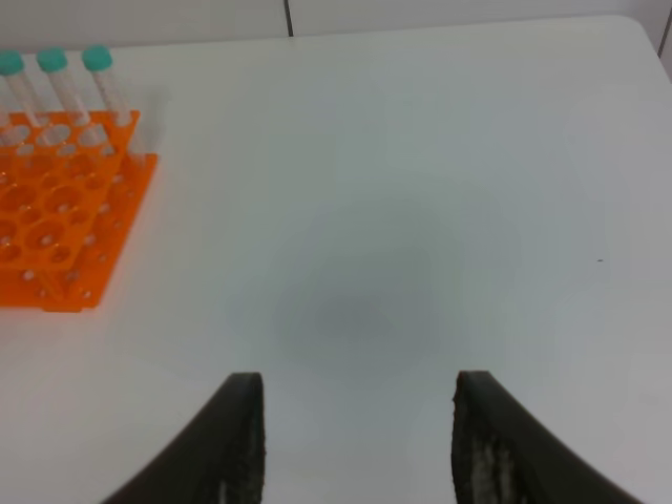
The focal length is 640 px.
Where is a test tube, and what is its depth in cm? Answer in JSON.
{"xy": [53, 60], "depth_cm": 47.2}
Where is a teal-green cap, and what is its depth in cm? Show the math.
Pixel: (97, 58)
Endpoints: (92, 46), (101, 71)
Size in the image = sqrt((101 - 92)^2 + (71 - 46)^2) = 27 px
Real size: about 1.9 cm
Distance = focal length * real size / size in the image = 640 * 1.9 / 27 = 45.0 cm
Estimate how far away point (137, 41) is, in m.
0.68
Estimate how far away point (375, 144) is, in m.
0.56
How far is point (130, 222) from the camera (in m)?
0.51
